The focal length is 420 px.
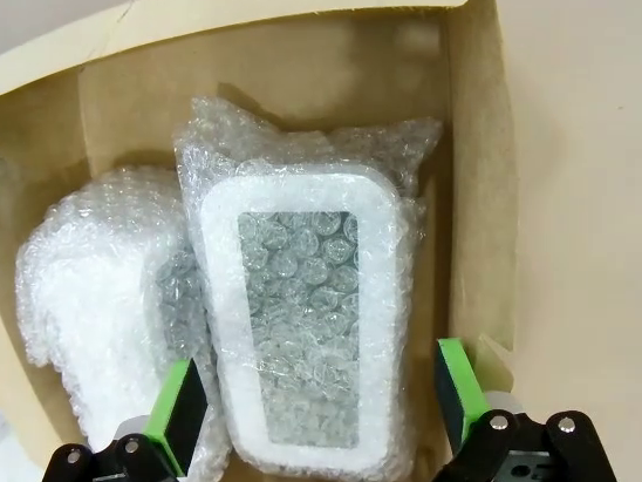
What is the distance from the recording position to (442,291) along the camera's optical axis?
0.195m

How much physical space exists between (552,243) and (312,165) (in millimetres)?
125

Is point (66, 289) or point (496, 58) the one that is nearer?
point (496, 58)

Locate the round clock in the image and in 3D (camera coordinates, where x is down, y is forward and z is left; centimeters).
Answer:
(97, 291), at (1.7, 13.2, 7.7)

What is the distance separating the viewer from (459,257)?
0.146 m

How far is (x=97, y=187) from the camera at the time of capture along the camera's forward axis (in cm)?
15.8

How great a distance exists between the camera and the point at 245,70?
0.174 m

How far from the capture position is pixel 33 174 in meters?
0.162

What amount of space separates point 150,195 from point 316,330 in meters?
0.082

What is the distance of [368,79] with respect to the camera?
0.549ft

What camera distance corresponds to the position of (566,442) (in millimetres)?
81

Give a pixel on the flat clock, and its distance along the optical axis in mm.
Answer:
(307, 328), 153 mm

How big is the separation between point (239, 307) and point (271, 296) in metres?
0.014

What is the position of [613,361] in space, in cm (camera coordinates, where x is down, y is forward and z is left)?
(6.9, 19.8, -16.9)

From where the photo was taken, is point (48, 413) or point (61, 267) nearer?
point (61, 267)

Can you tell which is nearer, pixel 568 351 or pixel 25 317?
pixel 25 317

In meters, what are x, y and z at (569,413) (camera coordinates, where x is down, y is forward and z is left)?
(0.044, 0.091, -0.064)

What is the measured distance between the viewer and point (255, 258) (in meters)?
0.147

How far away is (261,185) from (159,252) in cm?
4.3
